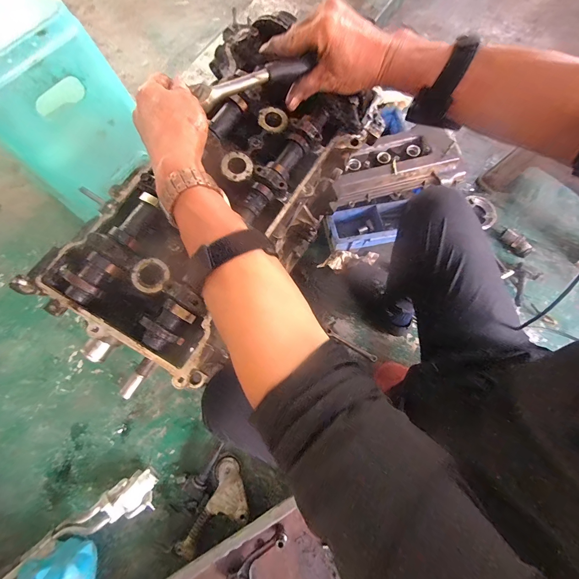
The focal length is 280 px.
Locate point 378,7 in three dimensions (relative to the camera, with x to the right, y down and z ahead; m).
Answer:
(0.320, -1.015, 1.022)

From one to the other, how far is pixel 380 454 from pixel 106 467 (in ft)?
2.38

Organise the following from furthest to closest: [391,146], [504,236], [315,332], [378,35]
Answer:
[504,236] > [391,146] > [378,35] > [315,332]

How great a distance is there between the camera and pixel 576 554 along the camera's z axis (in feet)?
1.97

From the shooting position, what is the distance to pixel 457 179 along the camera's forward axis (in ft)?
2.69

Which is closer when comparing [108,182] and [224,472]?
[224,472]

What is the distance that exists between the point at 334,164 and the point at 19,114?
72.5 cm

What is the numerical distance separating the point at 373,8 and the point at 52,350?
155.9cm

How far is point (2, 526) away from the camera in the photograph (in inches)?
26.79

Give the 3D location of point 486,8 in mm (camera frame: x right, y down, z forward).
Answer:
(849, -1211, 1228)

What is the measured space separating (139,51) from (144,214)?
1240mm

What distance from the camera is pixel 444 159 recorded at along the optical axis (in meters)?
0.78

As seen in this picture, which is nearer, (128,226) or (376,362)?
(128,226)

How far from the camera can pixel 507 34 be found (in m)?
1.21

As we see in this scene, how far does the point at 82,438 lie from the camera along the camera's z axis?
755mm

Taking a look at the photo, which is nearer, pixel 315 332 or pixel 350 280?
pixel 315 332

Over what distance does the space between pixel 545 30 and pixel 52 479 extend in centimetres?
235.7

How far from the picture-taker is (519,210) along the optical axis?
939 millimetres

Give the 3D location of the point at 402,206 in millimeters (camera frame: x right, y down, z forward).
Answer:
(344, -253, 864)

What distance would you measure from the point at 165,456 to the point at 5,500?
392 millimetres

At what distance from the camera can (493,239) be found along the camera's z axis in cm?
89.9

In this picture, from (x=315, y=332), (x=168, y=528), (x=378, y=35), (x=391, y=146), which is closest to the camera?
(x=315, y=332)

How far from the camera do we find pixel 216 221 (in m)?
0.23
